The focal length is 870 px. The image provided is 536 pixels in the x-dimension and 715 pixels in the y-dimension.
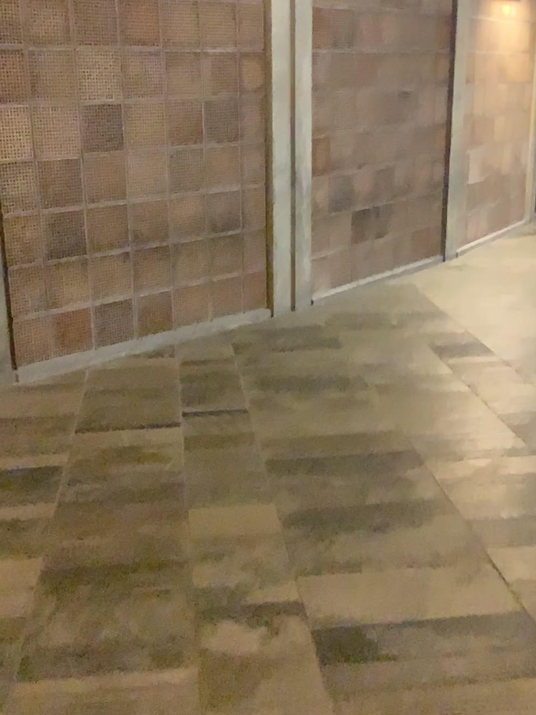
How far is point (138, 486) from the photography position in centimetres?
315

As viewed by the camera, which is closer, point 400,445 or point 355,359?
point 400,445

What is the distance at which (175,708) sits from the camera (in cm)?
208

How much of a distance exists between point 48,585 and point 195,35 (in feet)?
10.1

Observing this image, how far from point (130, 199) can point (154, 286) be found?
19.9 inches

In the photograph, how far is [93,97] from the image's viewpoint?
4186 mm

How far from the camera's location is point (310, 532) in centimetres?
285

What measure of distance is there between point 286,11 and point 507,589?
3.58m

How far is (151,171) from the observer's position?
4.52 m

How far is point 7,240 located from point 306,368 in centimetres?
158

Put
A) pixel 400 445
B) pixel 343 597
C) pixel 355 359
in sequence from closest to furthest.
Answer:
pixel 343 597 < pixel 400 445 < pixel 355 359

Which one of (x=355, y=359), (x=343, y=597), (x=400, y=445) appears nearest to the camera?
(x=343, y=597)

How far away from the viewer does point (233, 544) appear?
278 cm

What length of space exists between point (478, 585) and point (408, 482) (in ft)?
2.16

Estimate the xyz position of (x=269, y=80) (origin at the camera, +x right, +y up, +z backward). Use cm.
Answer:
(1, 159, -489)

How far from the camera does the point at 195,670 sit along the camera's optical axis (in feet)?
7.25

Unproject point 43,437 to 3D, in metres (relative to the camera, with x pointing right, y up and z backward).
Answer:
(-0.92, -0.33, -3.59)

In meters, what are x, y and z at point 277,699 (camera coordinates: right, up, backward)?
(0.02, -0.81, -2.11)

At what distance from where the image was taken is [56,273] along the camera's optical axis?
4.28m

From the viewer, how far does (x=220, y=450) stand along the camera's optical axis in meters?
3.45

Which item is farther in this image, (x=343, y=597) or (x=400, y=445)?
(x=400, y=445)

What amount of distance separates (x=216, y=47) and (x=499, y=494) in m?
2.88
